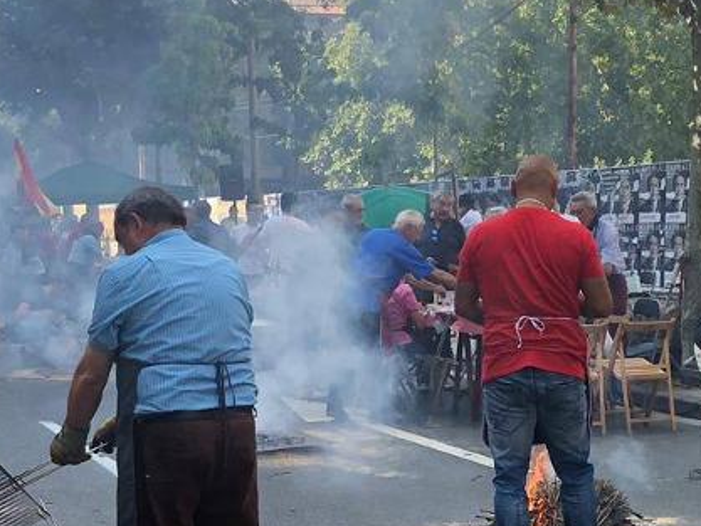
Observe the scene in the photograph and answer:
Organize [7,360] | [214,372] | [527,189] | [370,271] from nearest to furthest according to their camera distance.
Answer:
1. [214,372]
2. [527,189]
3. [370,271]
4. [7,360]

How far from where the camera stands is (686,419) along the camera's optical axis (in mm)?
12239

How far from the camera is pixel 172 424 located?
499 cm

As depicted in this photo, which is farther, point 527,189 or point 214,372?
point 527,189

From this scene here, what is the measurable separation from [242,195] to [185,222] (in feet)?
95.6

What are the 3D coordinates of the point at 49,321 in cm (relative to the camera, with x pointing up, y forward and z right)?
(-83, 2038, -419)

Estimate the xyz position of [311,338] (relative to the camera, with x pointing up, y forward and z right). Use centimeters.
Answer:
(-76, 1440, -38)

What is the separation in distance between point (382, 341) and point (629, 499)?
4.32 metres

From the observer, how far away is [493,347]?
6454 millimetres

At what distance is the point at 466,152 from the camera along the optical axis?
45.2 m

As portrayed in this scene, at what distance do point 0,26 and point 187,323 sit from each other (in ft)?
128

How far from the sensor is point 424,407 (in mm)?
12780

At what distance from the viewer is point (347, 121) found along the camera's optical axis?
57.7 meters

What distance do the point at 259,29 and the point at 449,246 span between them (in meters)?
25.6

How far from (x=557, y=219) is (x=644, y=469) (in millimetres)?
3784

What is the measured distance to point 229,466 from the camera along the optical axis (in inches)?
200

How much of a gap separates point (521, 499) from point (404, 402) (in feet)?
20.4

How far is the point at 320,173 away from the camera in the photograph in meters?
61.6

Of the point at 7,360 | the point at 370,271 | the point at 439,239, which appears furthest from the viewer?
the point at 7,360

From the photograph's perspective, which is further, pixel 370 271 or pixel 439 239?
pixel 439 239

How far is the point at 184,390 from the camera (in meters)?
5.01

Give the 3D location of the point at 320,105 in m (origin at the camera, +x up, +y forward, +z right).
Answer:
(4.63, 42.67, -0.87)
